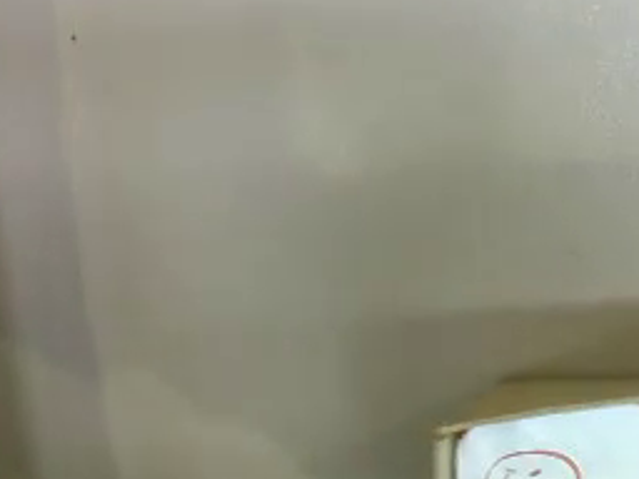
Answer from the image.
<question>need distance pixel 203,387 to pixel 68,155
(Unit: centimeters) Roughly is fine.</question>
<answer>Estimated: 5 cm.</answer>
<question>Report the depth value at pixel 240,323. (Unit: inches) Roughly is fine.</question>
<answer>Pixel 240,323 sits about 6 in away.</answer>
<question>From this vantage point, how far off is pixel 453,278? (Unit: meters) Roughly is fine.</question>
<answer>About 0.16 m from the camera.</answer>
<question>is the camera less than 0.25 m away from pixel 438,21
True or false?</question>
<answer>True.</answer>
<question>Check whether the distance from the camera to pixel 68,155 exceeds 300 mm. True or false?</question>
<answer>False.</answer>
